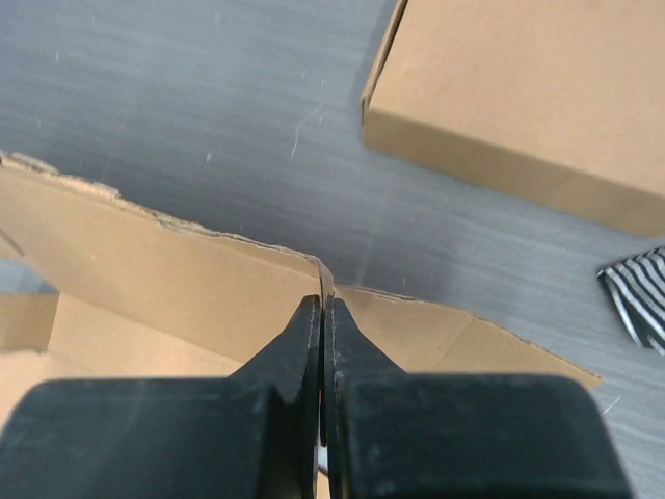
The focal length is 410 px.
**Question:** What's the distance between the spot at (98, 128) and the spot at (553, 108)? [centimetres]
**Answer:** Somewhere around 40.9 centimetres.

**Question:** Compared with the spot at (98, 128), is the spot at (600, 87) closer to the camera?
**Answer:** yep

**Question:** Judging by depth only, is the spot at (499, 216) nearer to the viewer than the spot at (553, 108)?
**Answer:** nope

